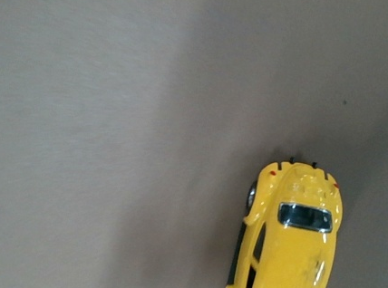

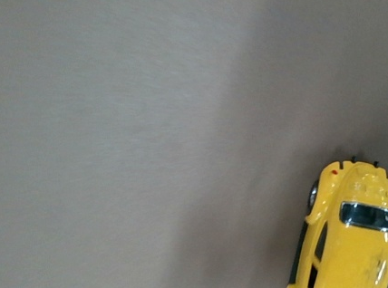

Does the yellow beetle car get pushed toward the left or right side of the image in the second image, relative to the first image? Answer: right
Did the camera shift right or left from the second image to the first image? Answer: right
